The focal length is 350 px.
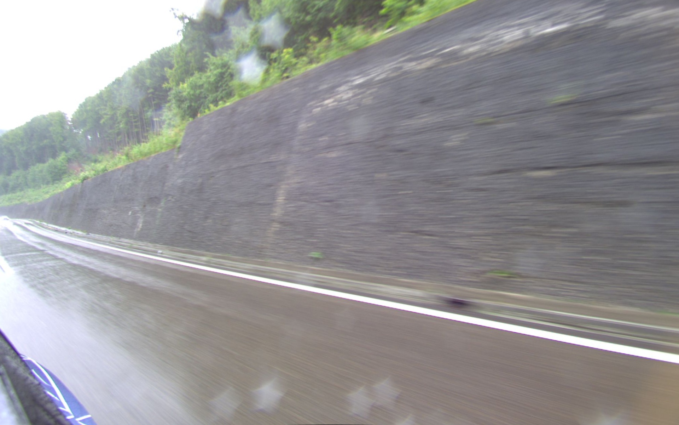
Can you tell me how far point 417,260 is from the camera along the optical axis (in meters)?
7.38

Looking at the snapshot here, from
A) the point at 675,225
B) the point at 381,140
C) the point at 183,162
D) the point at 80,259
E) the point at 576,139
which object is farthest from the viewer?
the point at 183,162

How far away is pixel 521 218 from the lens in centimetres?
623

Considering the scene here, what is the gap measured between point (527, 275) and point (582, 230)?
107 centimetres

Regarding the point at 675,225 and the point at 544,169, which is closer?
the point at 675,225

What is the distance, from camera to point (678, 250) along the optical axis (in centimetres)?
479

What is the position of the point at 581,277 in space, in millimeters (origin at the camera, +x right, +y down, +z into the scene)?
(3833, 992, 5471)

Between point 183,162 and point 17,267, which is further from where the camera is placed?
point 183,162

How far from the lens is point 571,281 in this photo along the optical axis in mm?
5475

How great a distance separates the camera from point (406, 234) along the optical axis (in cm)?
771

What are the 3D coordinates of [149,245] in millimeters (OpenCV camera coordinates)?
(-8840, 1571, 16871)

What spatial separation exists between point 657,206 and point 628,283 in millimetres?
1143

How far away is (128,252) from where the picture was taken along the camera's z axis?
14761 mm

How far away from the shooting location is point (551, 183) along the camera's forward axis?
6.01 meters

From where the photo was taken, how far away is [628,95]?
18.4 feet

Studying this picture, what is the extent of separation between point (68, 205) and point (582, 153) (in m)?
49.0

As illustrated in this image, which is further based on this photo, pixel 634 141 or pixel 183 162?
pixel 183 162

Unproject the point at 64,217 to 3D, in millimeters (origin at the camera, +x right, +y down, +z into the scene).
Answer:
(-31026, 746, 40551)

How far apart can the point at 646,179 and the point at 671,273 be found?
1.33 metres

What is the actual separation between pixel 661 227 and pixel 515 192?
202cm

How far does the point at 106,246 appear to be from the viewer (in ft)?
57.7

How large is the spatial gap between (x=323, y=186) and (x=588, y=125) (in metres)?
6.00

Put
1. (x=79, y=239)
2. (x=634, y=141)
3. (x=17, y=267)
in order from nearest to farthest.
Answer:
(x=634, y=141), (x=17, y=267), (x=79, y=239)
